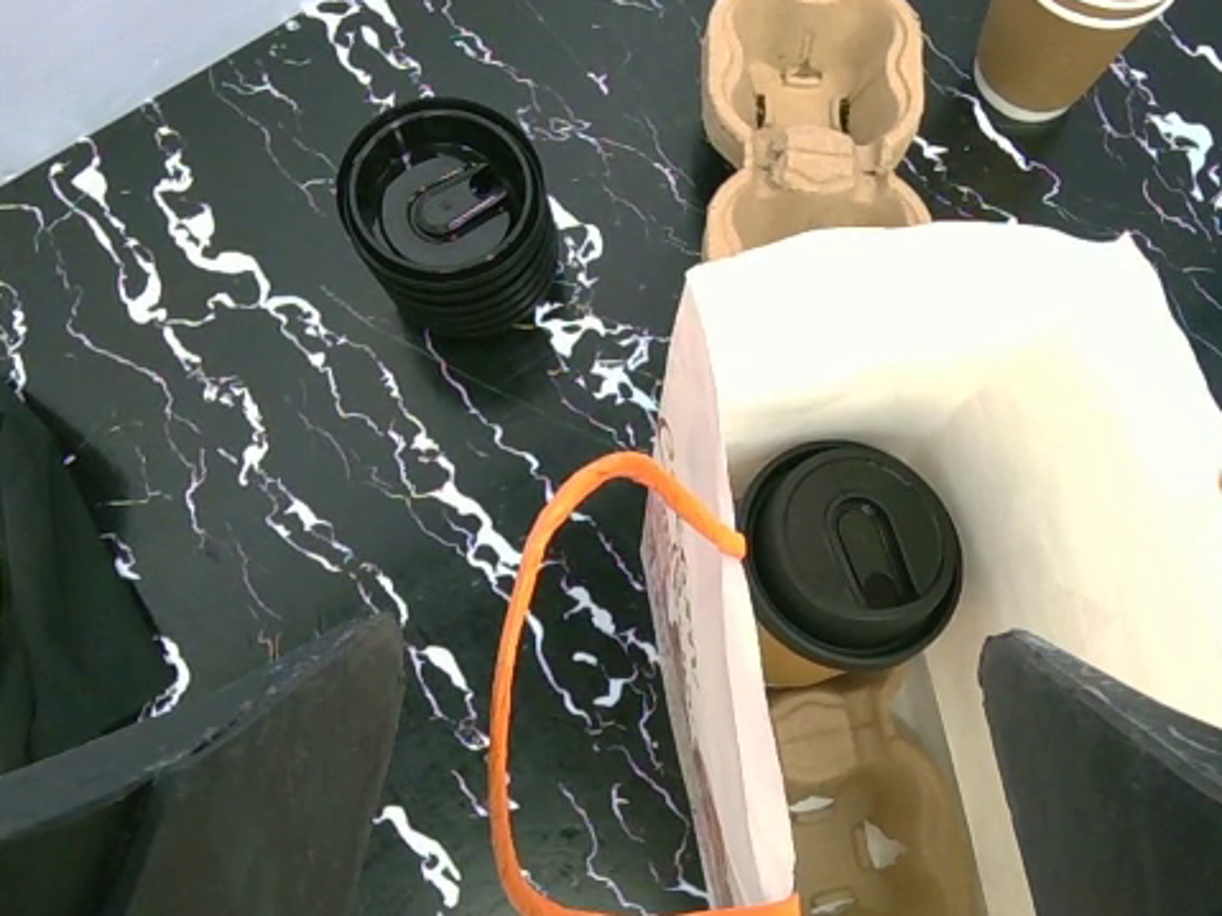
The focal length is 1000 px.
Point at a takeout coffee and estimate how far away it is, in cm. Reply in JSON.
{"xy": [850, 539], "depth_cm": 36.1}
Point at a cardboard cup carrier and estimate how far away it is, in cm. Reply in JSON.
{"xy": [812, 54], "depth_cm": 51.6}
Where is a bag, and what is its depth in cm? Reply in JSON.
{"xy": [1008, 358], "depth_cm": 29.8}
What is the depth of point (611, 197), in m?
0.53
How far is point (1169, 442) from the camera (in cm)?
24.2
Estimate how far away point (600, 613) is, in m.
0.47
